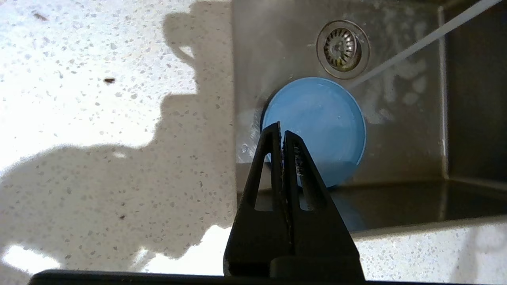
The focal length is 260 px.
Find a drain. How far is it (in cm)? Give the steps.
Pixel: (342, 40)
Endpoints: (343, 20), (343, 78)
Size in the image = 78 - 20 = 58 px
Real size ≈ 11.6 cm
Depth = focal length * real size / size in the image = 260 * 11.6 / 58 = 52.0 cm
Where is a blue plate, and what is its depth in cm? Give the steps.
Pixel: (314, 107)
Endpoints: (281, 88), (360, 159)
Size in the image = sqrt((360 - 281)^2 + (159 - 88)^2) = 106 px
Real size ≈ 19.7 cm
Depth = focal length * real size / size in the image = 260 * 19.7 / 106 = 48.3 cm
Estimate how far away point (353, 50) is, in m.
0.518
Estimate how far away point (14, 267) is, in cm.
19.4
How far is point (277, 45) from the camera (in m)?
0.482
